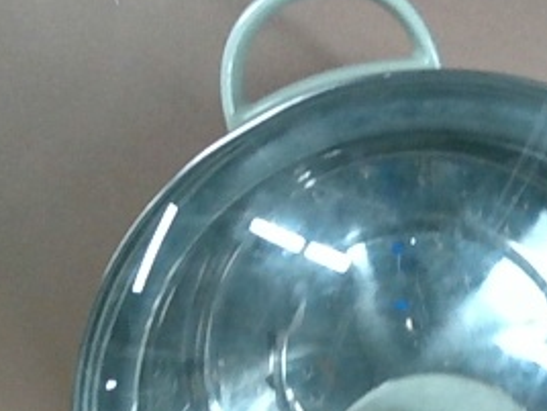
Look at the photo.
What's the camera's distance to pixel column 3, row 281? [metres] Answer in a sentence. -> That's 0.409 m.
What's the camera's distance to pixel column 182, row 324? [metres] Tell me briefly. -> 0.293 m or so.
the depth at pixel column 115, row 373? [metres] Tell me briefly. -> Roughly 0.266 m.
